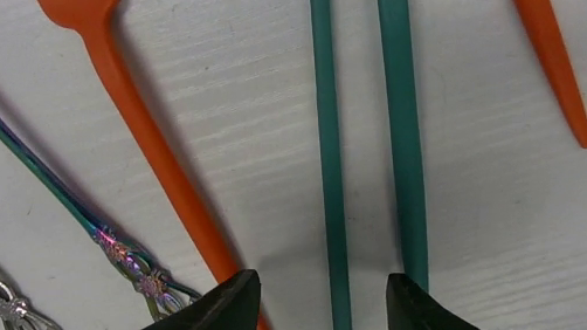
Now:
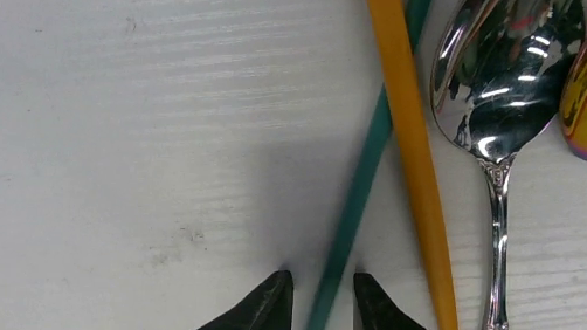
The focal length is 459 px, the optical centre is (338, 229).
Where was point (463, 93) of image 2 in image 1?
out of view
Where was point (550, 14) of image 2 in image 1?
out of view
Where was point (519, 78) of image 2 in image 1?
out of view
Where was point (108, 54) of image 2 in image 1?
out of view
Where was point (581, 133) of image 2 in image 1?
out of view
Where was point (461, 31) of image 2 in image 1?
out of view
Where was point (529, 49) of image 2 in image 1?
out of view
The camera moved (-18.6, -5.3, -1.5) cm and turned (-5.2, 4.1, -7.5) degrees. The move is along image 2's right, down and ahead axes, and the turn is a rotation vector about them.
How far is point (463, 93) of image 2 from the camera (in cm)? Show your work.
In image 1: out of view, so can't triangulate
Depth by eye ≈ 10.0 cm
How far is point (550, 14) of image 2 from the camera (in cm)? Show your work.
In image 1: out of view, so can't triangulate
Depth by eye ≈ 8.7 cm
